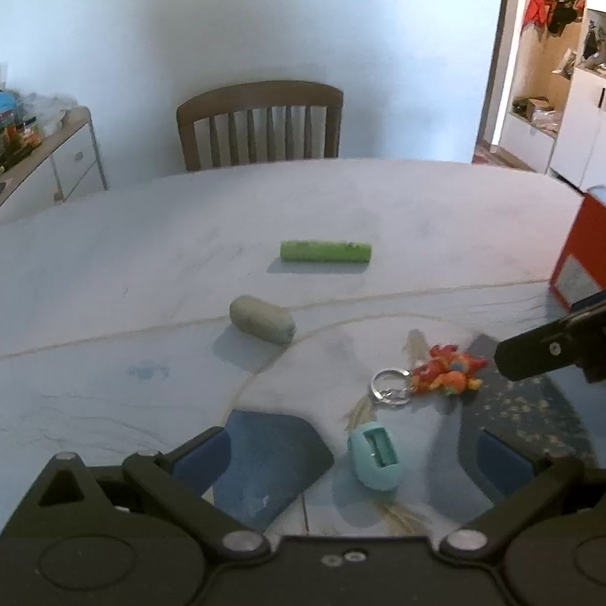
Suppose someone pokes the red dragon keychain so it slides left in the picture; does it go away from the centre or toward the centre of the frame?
toward the centre

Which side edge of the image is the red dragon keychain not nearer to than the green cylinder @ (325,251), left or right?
left

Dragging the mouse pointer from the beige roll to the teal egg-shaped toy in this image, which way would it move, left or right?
right

